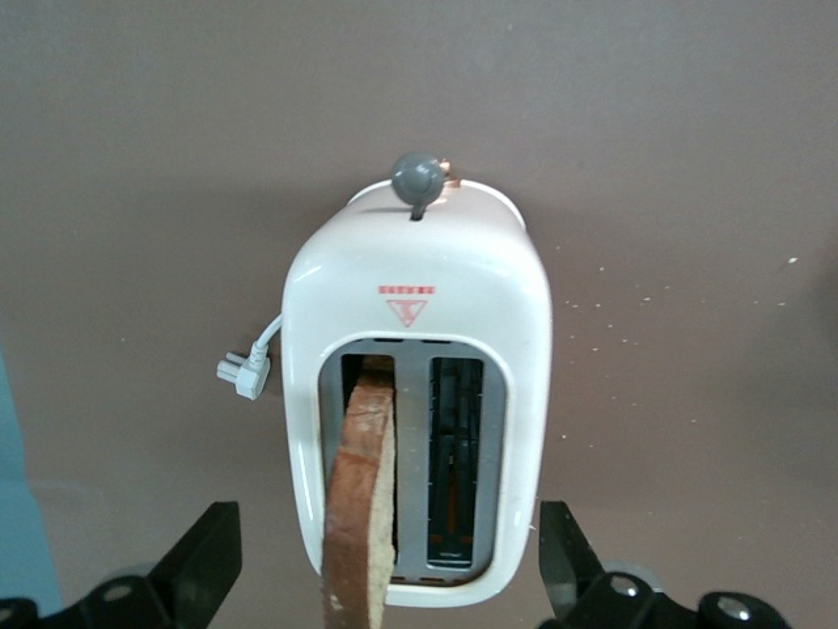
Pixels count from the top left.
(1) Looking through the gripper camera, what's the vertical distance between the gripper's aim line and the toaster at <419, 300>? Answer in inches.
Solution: Up 2.6 in.
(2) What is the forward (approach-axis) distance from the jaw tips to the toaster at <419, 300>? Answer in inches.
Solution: 2.4 in.
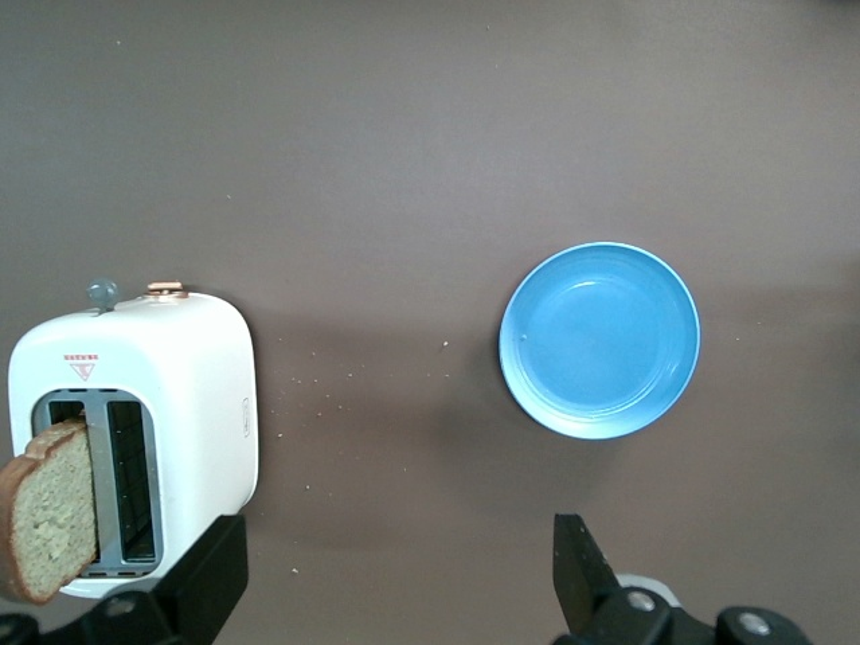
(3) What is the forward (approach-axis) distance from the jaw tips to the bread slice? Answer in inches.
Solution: 7.0 in.
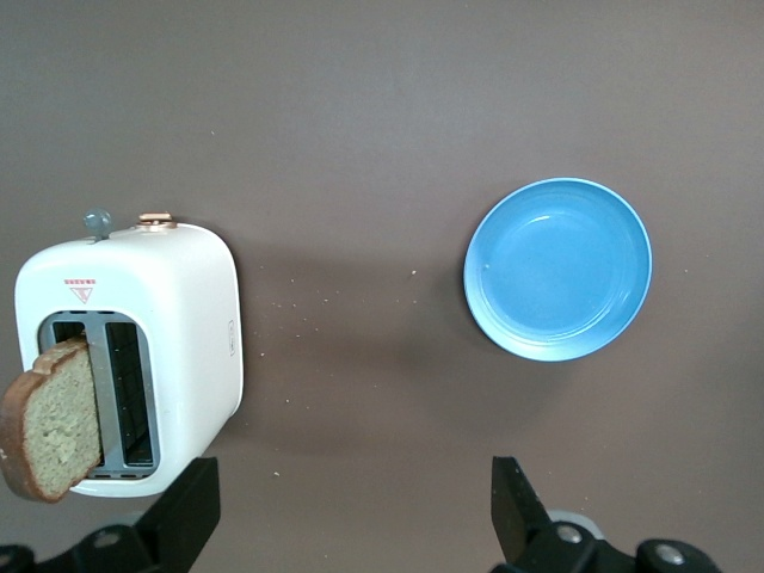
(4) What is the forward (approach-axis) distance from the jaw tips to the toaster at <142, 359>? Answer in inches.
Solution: 8.1 in.
